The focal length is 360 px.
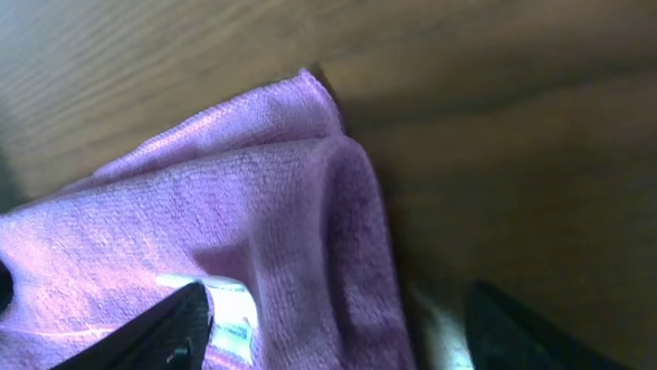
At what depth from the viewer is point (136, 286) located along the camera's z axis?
15.5cm

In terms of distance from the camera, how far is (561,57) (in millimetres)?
86

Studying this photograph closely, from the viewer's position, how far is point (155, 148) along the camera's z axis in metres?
0.157

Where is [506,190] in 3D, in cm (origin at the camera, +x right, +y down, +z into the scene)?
(4.6, 0.1, 9.2)

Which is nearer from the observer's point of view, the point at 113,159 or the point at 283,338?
the point at 283,338

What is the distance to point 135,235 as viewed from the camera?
0.477 ft

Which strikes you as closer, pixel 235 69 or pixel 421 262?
pixel 421 262

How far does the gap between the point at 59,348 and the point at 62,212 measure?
0.082 meters

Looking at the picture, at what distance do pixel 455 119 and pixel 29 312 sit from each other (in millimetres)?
245

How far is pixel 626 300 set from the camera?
81 millimetres

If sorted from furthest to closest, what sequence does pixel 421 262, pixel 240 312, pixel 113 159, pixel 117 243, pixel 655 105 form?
pixel 113 159
pixel 117 243
pixel 240 312
pixel 421 262
pixel 655 105

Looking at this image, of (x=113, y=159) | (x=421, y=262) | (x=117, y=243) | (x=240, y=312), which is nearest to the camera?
(x=421, y=262)

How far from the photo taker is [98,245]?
15.9 centimetres

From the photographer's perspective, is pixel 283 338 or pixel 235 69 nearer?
pixel 283 338

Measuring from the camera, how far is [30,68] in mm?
224

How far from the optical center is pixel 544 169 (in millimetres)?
88

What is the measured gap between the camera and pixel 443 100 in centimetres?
10.0

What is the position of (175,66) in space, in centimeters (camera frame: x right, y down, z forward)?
(-6.6, -5.1, 15.5)

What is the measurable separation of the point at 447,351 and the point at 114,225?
134 mm

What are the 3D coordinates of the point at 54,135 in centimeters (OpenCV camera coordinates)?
(-15.9, -2.8, 20.9)

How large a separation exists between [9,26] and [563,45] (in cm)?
31.7

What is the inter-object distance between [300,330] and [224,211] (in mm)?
44

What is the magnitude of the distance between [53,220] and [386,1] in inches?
6.94
